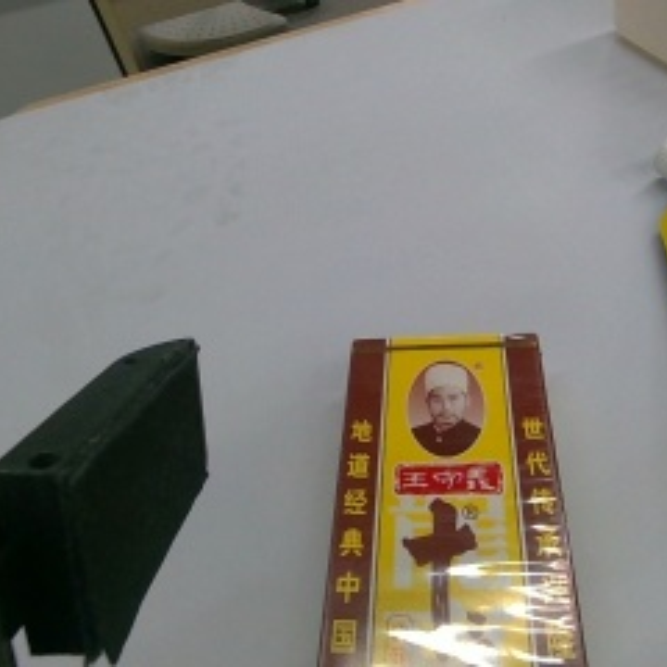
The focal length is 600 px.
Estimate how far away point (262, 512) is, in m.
0.18
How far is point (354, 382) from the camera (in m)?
0.18
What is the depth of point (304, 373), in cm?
21.6
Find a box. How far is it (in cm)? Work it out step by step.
Pixel: (451, 579)
Edges: (337, 500), (562, 500)
Apparent span = 562 - 337 = 225 px
Physical span: about 5.7 cm
Depth = focal length * physical span / apparent span = 600 * 5.7 / 225 = 15.2 cm
